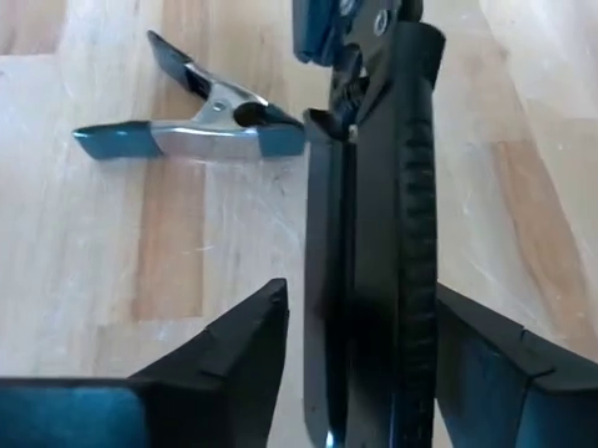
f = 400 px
Is the surface at column 588, row 355 at less than 0.079 m from the camera?
[a] No [b] Yes
[a]
Which one is farther, camera-wise: the surface at column 572, row 54 or the surface at column 92, row 327?
[a] the surface at column 92, row 327 [b] the surface at column 572, row 54
[b]
Figure out whether the surface at column 28, row 31 or the surface at column 408, row 386 is nearer the camera.
[a] the surface at column 28, row 31 [b] the surface at column 408, row 386
[b]
What depth would a depth sensor at the camera report for the surface at column 368, row 117?
[a] 0.04 m [b] 0.09 m [c] 0.02 m
[b]
Is the camera more than 0.066 m away from the surface at column 208, row 390?
[a] Yes [b] No
[b]
